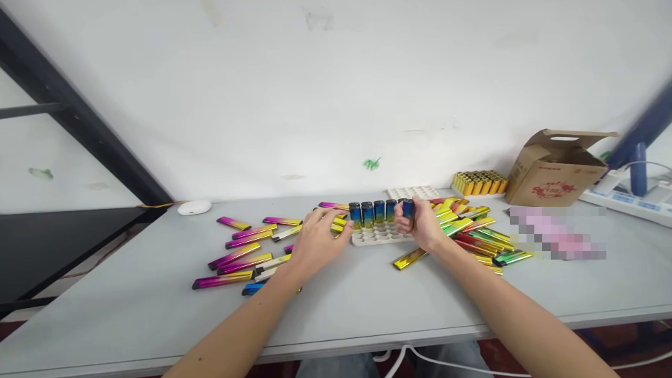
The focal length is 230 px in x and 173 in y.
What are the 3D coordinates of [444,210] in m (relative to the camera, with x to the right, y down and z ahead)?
(0.231, 0.061, 0.450)

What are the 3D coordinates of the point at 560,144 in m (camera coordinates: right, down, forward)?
(0.469, -0.124, 0.402)

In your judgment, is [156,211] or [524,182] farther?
[156,211]

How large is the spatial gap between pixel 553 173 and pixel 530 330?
380 mm

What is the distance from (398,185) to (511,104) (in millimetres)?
338

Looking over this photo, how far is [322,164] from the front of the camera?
22.37 inches

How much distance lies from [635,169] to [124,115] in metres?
1.171

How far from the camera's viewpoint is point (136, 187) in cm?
59.0

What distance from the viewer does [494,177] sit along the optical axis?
1.593ft

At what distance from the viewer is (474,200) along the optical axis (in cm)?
49.6

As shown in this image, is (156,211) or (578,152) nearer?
(578,152)

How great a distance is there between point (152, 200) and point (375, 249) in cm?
54.8

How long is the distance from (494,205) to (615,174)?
0.284 metres

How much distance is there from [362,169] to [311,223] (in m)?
0.251

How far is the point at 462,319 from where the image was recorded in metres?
0.266

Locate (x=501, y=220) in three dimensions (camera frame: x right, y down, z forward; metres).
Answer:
(0.350, 0.088, 0.426)

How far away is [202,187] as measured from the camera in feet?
2.034

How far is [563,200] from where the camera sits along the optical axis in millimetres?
423

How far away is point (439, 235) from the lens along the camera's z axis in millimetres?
297

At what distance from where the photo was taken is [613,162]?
1.585 feet
